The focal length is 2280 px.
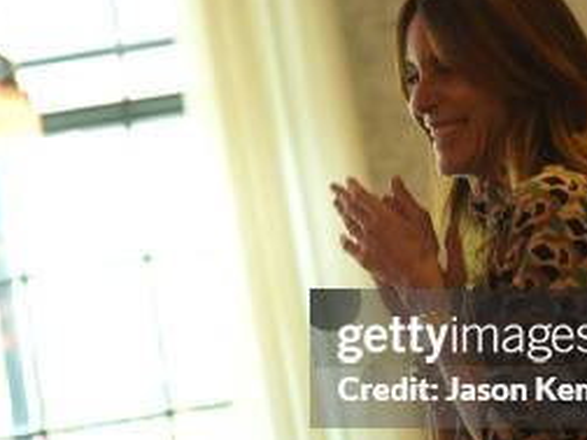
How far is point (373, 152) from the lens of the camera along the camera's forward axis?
30.0 ft

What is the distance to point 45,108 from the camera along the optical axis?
9566 millimetres

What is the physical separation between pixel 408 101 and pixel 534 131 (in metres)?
0.16

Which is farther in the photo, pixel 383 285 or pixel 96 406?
pixel 96 406

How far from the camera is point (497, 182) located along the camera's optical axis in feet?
8.36

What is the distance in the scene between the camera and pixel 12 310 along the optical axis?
30.5 feet

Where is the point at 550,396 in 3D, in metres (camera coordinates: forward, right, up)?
(2.39, 0.27, -0.18)

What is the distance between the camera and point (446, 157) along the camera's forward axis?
252cm

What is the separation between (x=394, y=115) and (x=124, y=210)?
1.20 m

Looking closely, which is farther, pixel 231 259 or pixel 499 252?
pixel 231 259

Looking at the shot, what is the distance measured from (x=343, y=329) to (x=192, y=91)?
6.36m

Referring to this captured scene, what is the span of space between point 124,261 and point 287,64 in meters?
1.15

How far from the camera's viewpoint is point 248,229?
865 cm

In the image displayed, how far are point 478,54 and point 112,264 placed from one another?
6.94 meters

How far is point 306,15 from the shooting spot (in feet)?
29.0

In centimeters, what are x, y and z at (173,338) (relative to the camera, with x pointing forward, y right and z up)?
(931, -49, -49)

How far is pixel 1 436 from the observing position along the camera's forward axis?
9.17 meters

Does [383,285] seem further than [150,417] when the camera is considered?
No

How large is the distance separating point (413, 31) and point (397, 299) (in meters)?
0.33

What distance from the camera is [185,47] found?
887cm

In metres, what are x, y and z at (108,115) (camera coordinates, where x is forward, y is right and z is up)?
(9.53, -0.78, 0.44)
